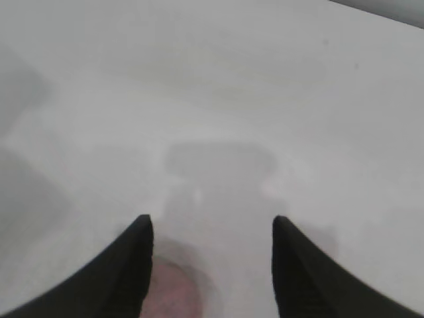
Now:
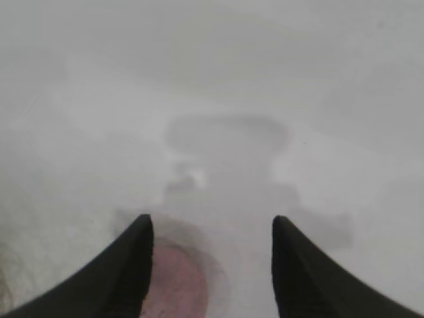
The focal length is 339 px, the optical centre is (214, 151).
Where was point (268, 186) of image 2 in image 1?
[257, 207]
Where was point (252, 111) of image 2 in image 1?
[243, 139]
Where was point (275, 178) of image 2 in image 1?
[264, 200]
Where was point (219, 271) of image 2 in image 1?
[213, 288]
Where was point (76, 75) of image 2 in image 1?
[83, 106]
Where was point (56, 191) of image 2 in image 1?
[62, 213]
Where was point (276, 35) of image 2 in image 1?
[263, 72]
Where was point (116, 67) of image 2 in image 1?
[120, 100]
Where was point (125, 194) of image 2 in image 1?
[126, 215]
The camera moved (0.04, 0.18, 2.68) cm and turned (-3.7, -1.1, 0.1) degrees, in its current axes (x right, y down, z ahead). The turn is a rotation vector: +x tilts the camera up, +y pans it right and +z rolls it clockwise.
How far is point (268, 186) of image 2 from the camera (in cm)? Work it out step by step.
Match in image 1: (257, 207)
Lens distortion: small
Without the rotation = (257, 207) rotated by (3.7, 1.1, -0.1) degrees = (263, 185)
Shift in x = 263 − 268 = -5 px, too small to triangulate
Estimated depth ≈ 25.5 cm
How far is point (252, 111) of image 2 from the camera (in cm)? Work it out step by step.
Match in image 1: (243, 139)
Lens distortion: small
Without the rotation = (243, 139) rotated by (3.7, 1.1, -0.1) degrees = (250, 117)
Shift in y = 117 − 111 = 6 px, too small to triangulate
Estimated depth ≈ 26.0 cm
